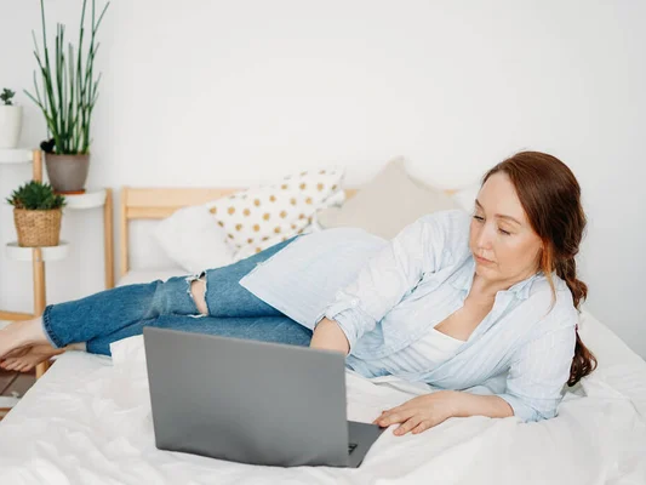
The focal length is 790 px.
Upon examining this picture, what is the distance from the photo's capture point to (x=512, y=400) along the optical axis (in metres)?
1.70

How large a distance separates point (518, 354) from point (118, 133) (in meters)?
1.89

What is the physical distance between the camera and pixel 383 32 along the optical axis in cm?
306

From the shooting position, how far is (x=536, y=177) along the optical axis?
5.38ft

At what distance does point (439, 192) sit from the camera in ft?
9.83

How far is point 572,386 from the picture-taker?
196 cm

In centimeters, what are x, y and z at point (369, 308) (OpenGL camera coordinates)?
(10, -15, -175)

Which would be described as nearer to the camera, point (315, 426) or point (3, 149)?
point (315, 426)

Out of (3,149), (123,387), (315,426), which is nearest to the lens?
(315,426)

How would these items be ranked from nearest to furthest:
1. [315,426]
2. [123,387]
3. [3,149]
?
[315,426] → [123,387] → [3,149]

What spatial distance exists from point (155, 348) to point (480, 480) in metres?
0.61

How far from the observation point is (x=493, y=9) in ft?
10.1

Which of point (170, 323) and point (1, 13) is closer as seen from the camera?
point (170, 323)

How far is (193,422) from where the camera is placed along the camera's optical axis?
55.8 inches

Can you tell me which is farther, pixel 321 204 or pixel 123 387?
pixel 321 204

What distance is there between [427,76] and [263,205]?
0.84 metres

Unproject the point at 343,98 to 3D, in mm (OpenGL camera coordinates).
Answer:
(81, 562, -3080)

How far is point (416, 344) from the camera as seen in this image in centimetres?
184

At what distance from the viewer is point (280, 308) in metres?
2.04

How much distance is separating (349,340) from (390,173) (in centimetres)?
135

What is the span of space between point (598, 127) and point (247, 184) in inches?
56.2

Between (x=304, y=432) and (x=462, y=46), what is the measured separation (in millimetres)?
2122

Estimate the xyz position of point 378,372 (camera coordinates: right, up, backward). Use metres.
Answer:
(0.14, -0.32, -1.94)
